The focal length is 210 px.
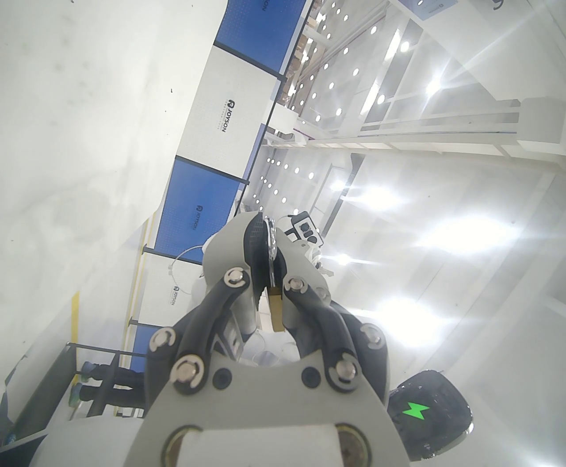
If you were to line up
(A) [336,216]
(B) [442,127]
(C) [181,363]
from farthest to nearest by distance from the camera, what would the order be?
(A) [336,216]
(B) [442,127]
(C) [181,363]

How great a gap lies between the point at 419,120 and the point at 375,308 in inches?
153.45

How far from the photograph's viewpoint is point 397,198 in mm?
4518

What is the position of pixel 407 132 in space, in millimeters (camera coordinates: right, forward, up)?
(2729, 4242, 2085)

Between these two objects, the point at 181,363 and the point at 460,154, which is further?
the point at 460,154

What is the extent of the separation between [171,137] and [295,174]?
6.424 metres

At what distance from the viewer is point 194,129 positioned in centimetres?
274.8

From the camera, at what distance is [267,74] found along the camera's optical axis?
2.595m

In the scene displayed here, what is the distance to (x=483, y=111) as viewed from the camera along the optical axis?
3.389m

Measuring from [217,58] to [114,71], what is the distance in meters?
3.025

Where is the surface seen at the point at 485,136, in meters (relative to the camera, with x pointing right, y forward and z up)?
(3.783, 3.512, 1.744)

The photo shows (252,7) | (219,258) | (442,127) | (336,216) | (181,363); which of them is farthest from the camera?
(336,216)

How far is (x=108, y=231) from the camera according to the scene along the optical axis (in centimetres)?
33.4

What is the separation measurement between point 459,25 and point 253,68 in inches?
104.04

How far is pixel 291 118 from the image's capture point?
17.076 feet

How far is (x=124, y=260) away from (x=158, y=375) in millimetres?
3347

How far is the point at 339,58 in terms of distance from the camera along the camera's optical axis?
5382 millimetres

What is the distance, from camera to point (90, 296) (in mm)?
1934

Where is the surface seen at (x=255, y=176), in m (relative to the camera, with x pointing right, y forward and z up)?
(-0.671, 7.414, 2.009)

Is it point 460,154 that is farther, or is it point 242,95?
point 460,154

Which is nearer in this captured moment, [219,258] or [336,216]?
[219,258]

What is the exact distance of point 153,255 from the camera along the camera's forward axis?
136.76 inches

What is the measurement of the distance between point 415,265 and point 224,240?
16.028 feet
